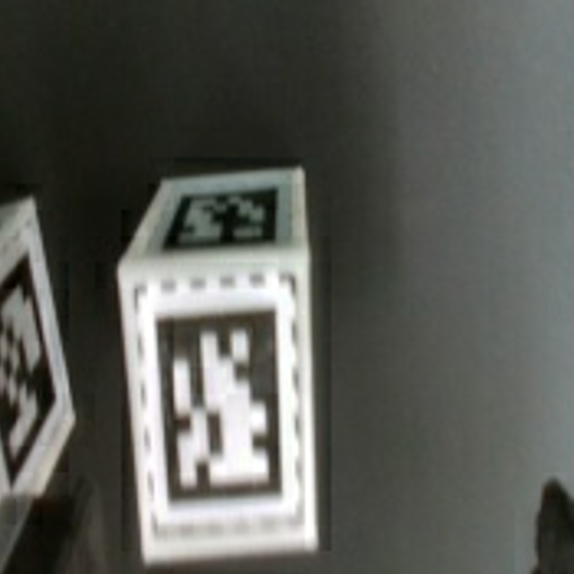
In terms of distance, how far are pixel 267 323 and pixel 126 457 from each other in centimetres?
5.6

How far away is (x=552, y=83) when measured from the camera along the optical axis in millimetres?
108

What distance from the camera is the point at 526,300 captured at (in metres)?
0.117

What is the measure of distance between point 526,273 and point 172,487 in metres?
0.080

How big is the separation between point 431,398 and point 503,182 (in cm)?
3.2

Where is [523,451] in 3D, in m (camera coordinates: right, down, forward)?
(0.056, 0.022, 0.124)

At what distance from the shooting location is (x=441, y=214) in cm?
11.3

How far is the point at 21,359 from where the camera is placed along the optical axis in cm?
10.3

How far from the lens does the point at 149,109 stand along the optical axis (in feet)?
0.356

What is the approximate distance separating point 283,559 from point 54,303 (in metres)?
0.064

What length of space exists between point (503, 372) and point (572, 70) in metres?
0.040

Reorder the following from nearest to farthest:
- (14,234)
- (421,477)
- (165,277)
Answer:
(165,277), (14,234), (421,477)

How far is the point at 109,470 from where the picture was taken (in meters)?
0.125

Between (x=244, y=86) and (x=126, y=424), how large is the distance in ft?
0.174

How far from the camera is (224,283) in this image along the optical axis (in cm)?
8.4

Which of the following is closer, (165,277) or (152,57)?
(165,277)

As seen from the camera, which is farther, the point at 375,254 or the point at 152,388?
the point at 375,254

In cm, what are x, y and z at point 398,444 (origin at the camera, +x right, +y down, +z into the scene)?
(2.6, 2.1, 12.4)

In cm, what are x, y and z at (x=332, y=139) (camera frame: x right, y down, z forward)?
(1.0, -1.8, 11.0)

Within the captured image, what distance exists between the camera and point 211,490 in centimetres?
9.1

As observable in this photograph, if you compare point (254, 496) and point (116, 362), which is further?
point (116, 362)

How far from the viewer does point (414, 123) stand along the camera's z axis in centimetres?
10.9

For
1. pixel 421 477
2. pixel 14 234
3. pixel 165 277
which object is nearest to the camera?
pixel 165 277
